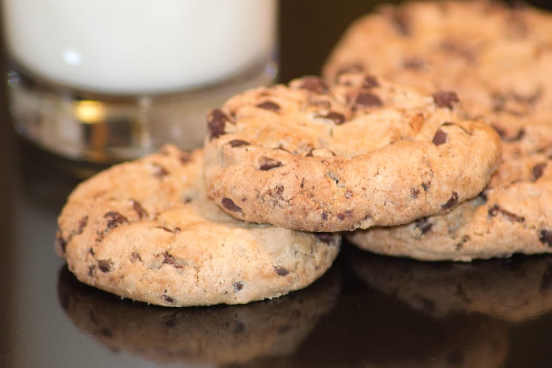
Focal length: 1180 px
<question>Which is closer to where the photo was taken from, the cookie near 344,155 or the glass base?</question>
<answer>cookie</answer>
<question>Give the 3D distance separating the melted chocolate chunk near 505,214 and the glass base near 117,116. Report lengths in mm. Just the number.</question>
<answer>104</answer>
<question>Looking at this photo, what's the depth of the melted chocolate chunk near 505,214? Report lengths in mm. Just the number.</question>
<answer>247</answer>
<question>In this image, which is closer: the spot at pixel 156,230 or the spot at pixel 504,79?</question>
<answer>spot at pixel 156,230</answer>
